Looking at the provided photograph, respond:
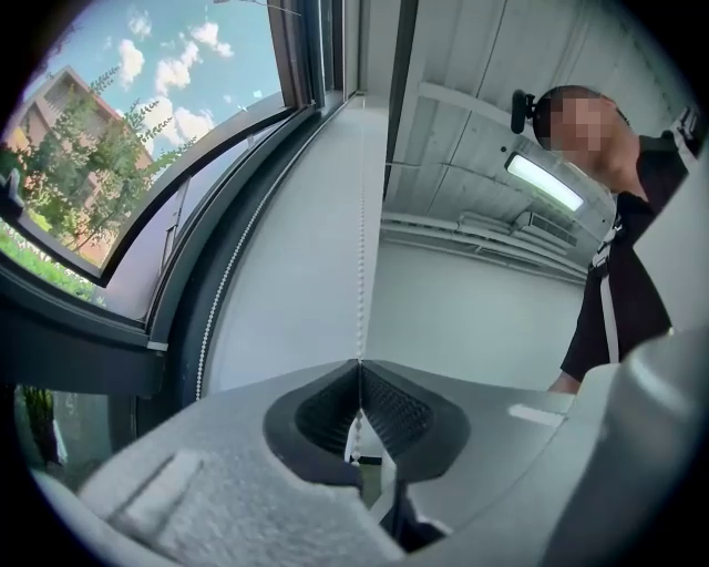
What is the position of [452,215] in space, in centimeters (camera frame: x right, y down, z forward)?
(122.6, -81.2, 187.6)

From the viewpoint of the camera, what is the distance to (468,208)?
5.636ft

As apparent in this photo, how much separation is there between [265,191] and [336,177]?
15.4cm

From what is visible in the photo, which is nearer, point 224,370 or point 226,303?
point 224,370

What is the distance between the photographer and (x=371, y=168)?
352 millimetres

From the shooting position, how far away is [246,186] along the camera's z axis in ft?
0.856

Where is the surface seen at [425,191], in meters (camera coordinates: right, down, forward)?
(0.784, -0.988, 1.664)

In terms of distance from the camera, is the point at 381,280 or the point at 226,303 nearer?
the point at 226,303

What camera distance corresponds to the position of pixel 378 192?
315mm

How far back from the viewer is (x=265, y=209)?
29.5 cm

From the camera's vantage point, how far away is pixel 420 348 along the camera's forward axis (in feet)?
5.117

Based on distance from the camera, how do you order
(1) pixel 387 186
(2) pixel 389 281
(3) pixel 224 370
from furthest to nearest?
(2) pixel 389 281 → (1) pixel 387 186 → (3) pixel 224 370

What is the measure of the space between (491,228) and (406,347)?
173.2 cm

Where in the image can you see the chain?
(361, 245)

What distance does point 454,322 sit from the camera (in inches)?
65.95

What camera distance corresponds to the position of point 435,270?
76.06 inches

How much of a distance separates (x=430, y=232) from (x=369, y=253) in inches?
71.22

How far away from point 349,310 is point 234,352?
176mm
